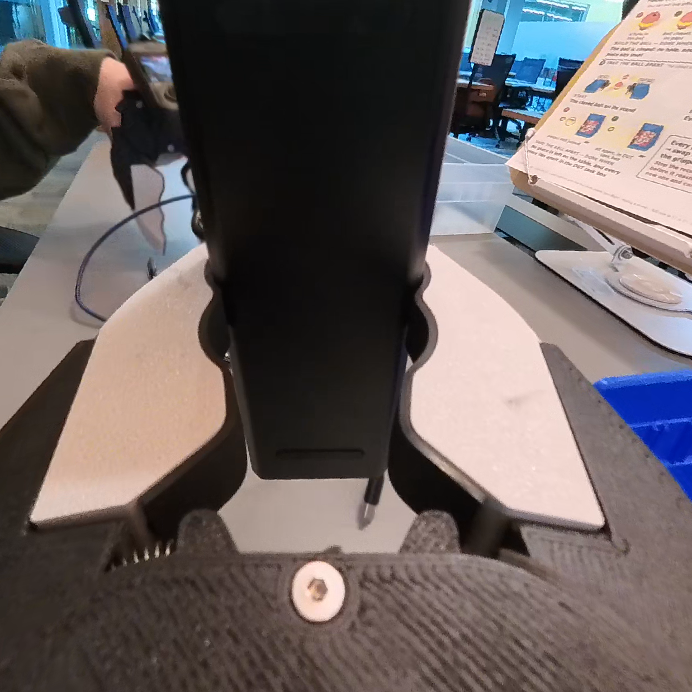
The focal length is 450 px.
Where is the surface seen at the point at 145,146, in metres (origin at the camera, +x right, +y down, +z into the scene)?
(-0.174, -0.175, 0.358)

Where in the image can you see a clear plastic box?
(467, 188)

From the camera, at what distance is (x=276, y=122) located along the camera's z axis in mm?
74

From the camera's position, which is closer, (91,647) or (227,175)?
(91,647)

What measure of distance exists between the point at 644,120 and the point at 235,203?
509 millimetres

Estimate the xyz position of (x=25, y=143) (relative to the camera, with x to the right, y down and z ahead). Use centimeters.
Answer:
(-30.3, -19.3, 38.2)

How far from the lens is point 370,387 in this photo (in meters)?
0.13

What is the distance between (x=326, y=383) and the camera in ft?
0.41

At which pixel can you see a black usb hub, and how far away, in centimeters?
(316, 147), 7.8 centimeters

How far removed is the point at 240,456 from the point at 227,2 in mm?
73

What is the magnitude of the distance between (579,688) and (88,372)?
0.08 meters

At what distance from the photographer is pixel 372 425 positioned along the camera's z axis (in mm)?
137

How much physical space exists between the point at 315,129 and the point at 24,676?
8.0 cm

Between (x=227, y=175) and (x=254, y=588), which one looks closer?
(x=254, y=588)

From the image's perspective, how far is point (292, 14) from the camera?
2.41 inches

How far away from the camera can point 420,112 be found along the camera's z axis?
0.244ft

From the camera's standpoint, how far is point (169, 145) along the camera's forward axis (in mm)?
363

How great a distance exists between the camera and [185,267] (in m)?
0.11
